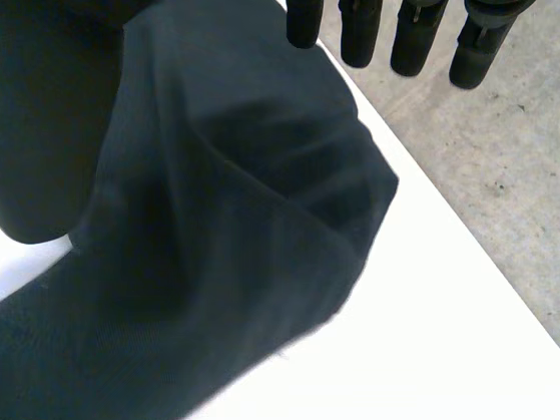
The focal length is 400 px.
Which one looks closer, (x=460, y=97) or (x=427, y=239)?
(x=427, y=239)

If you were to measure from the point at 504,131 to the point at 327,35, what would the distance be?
361 mm

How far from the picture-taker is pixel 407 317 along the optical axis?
32.6 cm

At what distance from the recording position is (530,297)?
0.58 m

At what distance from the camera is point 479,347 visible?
0.38 m

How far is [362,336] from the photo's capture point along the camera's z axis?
0.27 m

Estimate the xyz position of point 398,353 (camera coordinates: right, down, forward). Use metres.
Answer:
(0.087, 0.105, 0.288)

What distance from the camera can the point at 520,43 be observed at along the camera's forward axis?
55.4cm

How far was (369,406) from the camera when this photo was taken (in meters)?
0.24

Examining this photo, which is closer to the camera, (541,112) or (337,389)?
(337,389)

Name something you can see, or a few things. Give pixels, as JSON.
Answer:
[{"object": "dark cloth", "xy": [238, 230]}]

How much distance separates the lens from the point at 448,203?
2.087 feet

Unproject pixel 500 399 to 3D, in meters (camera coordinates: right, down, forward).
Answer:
(0.196, 0.168, 0.347)

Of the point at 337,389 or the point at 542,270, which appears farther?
the point at 542,270

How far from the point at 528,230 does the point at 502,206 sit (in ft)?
0.16

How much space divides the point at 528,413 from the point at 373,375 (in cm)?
21.9

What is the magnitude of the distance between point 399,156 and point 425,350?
14.11 inches

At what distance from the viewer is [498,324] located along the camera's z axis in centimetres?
45.5
